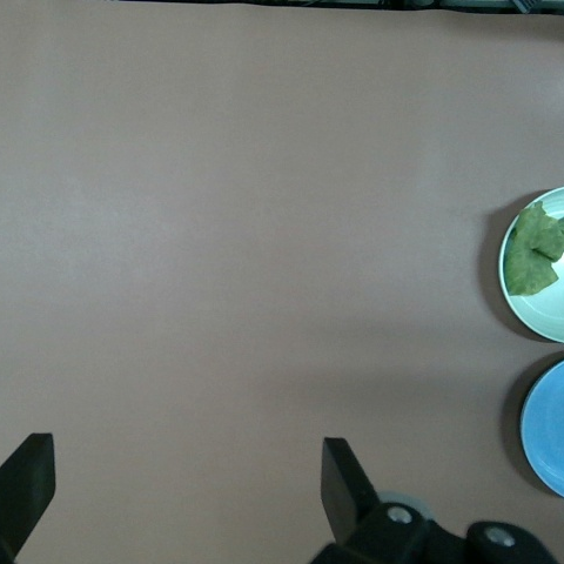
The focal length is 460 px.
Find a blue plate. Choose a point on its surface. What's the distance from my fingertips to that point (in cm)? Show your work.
Where the fingertips would meet: at (188, 459), depth ≈ 16.4 cm
Blue plate: at (557, 404), depth ≈ 58.0 cm
Ahead = object depth - fingertip depth = 58.0 - 16.4 = 41.6 cm
Right of the fingertips ≈ 44.7 cm
Down from the fingertips ≈ 8.9 cm
Total distance = √(ahead² + right² + down²) = √(41.6² + 44.7² + 8.9²) = 61.7 cm
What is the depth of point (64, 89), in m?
0.59
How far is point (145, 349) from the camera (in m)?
0.60
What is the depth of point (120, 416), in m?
0.60
